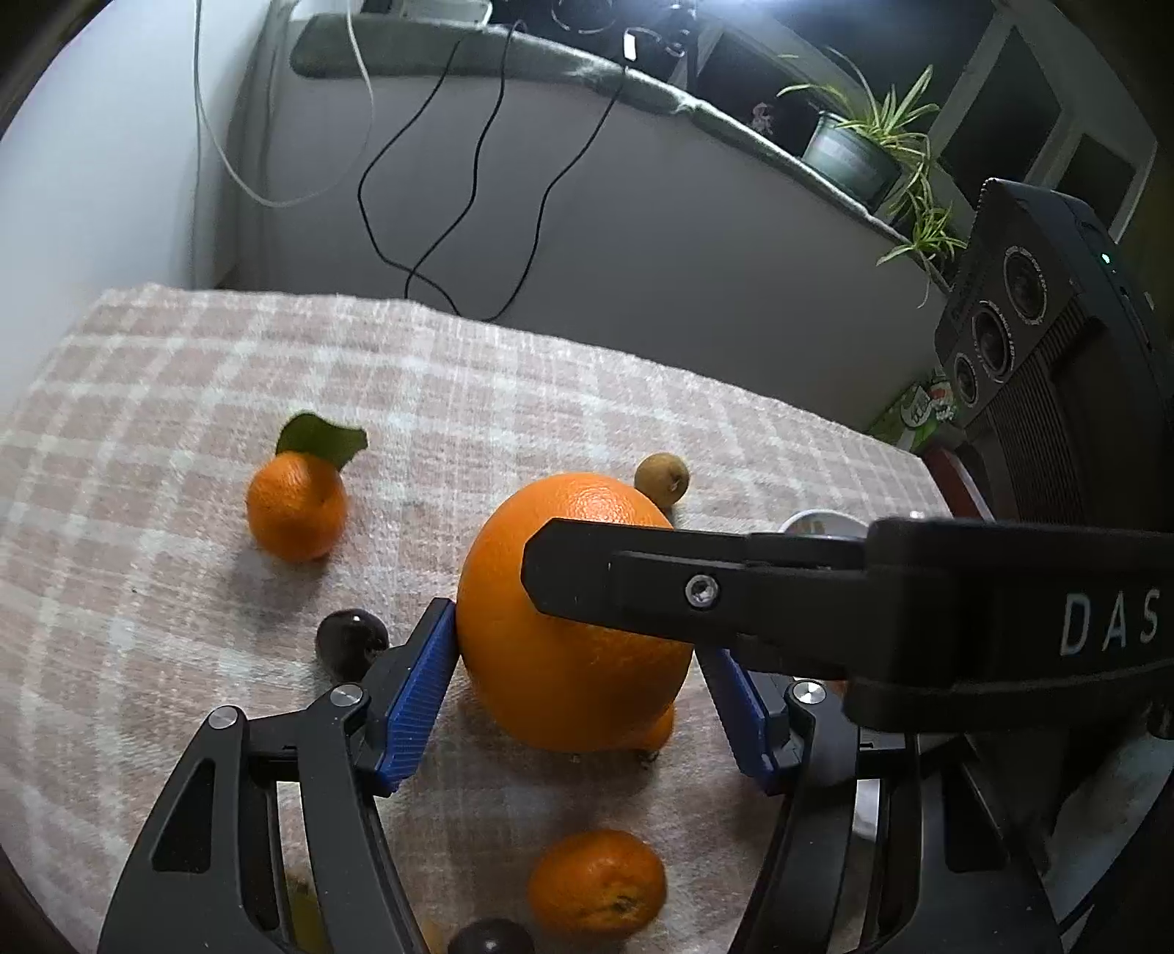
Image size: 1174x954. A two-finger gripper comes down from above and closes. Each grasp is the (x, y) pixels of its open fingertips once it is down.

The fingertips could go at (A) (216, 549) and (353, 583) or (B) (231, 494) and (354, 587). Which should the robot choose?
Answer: B

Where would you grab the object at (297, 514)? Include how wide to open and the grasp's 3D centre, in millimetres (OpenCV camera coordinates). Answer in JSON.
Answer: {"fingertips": [[241, 488], [373, 525]], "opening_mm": 56, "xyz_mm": [-99, 6, 141]}

